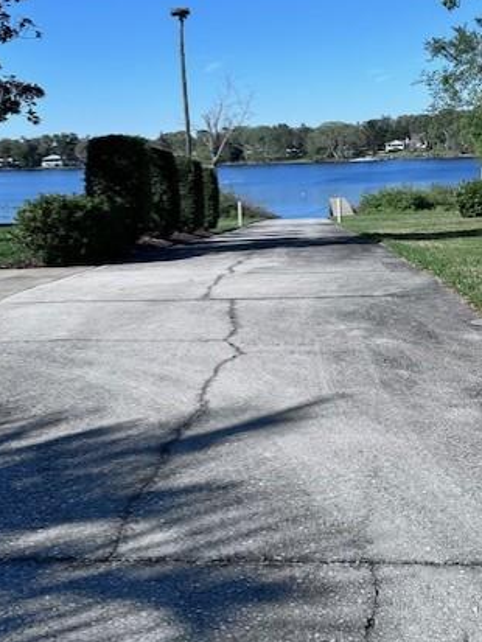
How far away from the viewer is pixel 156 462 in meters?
4.06

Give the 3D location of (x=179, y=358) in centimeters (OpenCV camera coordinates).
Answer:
(-49, 30, 619)

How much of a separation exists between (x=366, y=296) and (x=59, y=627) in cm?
674

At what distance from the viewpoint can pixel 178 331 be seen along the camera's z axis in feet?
23.5

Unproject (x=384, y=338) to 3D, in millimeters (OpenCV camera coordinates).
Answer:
(1252, 149, 6700)

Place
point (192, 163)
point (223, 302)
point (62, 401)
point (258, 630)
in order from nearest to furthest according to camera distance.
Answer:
1. point (258, 630)
2. point (62, 401)
3. point (223, 302)
4. point (192, 163)

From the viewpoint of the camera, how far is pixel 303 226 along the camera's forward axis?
28.2m

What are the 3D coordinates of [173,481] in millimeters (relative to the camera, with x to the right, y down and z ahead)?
(-333, 791, 3807)

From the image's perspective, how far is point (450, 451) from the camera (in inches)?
160

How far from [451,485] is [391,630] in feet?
4.08

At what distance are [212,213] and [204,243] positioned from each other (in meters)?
8.77

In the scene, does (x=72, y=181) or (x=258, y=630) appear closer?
(x=258, y=630)

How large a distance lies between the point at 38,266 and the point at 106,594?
10.5 meters

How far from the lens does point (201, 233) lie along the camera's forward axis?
76.8 ft

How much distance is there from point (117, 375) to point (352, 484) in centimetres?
252

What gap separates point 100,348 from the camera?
653 centimetres

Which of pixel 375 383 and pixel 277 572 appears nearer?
pixel 277 572

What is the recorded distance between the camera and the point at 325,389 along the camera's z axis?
17.2 ft

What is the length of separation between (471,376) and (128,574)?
11.0 feet

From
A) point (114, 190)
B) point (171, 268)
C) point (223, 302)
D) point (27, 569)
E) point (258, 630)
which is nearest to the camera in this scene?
point (258, 630)

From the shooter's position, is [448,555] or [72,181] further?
[72,181]

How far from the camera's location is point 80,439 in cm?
444

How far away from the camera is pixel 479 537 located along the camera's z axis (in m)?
3.14
